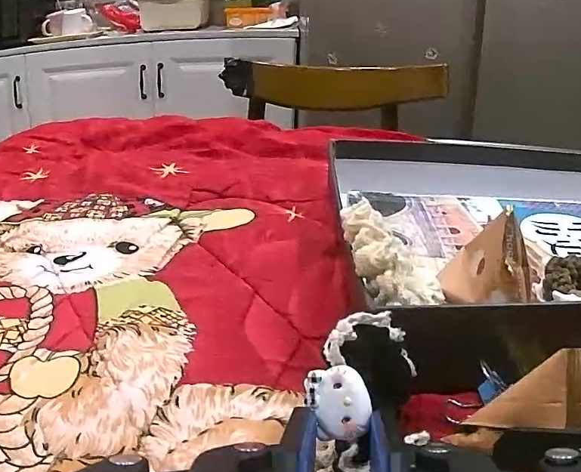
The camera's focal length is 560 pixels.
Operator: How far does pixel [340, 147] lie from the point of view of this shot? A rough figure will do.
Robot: ~390 millimetres
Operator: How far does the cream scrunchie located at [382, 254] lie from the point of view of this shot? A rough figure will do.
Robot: ~208 millimetres
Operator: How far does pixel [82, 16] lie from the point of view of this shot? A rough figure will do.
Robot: ~1767 millimetres
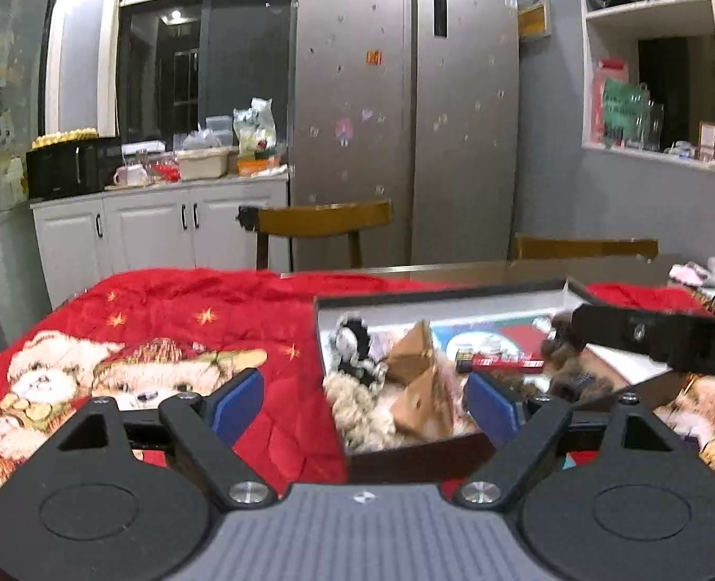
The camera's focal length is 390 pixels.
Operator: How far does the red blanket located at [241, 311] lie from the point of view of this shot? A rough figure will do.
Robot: ~457 millimetres
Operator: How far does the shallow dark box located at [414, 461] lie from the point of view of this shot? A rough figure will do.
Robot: ~214 millimetres
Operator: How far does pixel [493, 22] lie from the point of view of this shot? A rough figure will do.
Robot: ~1263 millimetres
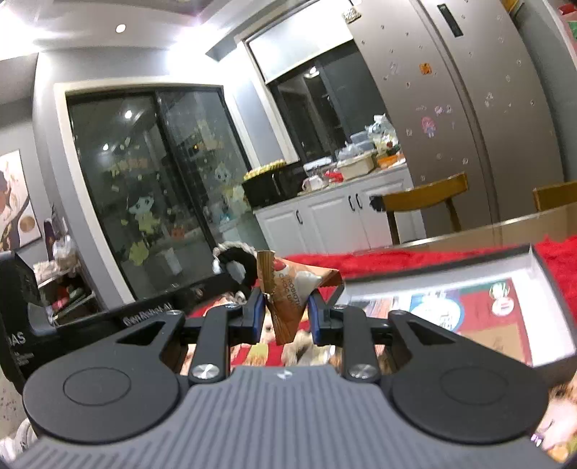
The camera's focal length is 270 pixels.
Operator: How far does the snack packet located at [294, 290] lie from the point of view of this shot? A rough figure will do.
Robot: ~127 millimetres
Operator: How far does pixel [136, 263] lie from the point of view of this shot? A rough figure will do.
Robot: ~1531 millimetres
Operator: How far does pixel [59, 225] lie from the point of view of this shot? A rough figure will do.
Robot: ~1182 millimetres
